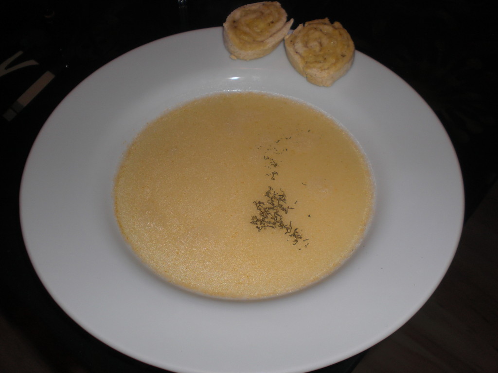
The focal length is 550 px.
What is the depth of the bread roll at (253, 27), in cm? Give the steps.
Opposite edges: (223, 24), (292, 24)
Real span ~ 5.2 cm
Span in pixels = 292 - 223 = 69 px
Depth = focal length * real span / span in pixels = 550 * 5.2 / 69 = 41.4 cm
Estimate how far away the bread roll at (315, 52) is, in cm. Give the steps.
Opposite edges: (299, 24), (342, 76)
Real span ~ 4.9 cm
Span in pixels = sqrt((342 - 299)**2 + (76 - 24)**2) = 67 px
Depth = focal length * real span / span in pixels = 550 * 4.9 / 67 = 40.2 cm
